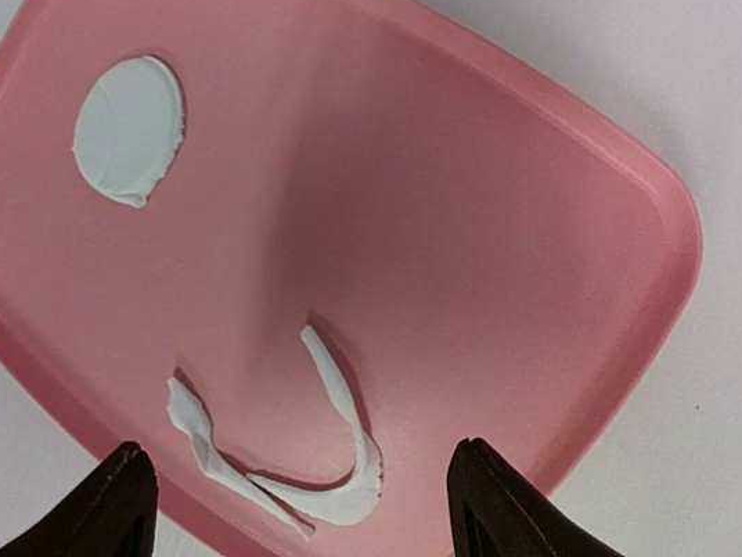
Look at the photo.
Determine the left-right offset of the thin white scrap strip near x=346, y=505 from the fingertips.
0.5 inches to the right
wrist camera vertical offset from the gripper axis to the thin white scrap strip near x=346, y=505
3.2 inches down
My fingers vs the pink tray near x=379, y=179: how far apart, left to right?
0.9 inches to the right
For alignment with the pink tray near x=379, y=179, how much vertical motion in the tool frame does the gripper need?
1.1 inches up
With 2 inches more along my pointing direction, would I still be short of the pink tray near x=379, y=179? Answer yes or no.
yes
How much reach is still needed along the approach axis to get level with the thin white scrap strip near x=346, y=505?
1.4 inches
